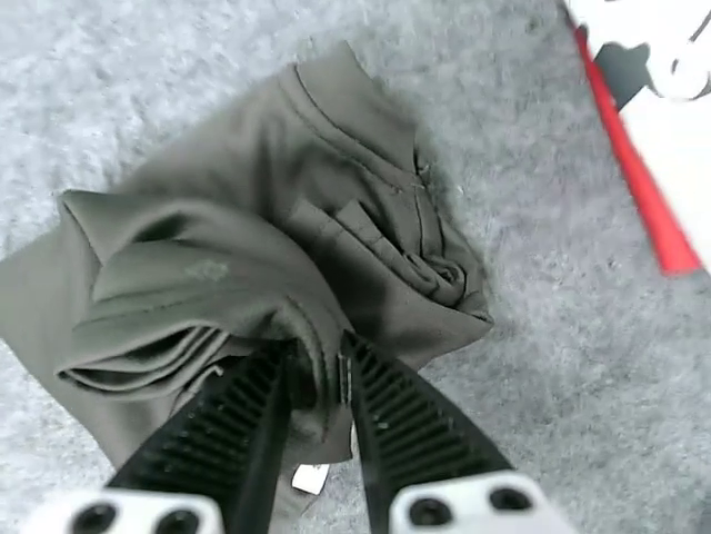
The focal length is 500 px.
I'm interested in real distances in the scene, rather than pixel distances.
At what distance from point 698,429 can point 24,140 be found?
1.011 ft

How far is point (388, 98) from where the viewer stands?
19.1cm

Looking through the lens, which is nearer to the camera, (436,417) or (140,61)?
(436,417)

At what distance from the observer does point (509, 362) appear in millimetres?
215

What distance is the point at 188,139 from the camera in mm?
194

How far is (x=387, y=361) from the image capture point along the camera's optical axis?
0.373ft

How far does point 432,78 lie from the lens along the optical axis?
0.196 metres

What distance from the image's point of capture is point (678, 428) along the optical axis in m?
0.220

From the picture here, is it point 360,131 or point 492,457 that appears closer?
point 492,457

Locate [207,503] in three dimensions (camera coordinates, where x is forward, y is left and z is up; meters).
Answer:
(0.074, 0.019, -0.035)

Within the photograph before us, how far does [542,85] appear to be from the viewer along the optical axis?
0.641 feet

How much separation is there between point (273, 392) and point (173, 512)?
0.115 ft

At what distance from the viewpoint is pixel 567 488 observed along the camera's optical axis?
227 mm

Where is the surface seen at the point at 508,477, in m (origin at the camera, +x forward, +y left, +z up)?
(0.079, -0.026, -0.033)

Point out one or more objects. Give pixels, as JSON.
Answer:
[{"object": "olive shirt", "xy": [256, 223]}]

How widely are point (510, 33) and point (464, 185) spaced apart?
5.8 centimetres

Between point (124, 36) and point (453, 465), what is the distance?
0.633 feet
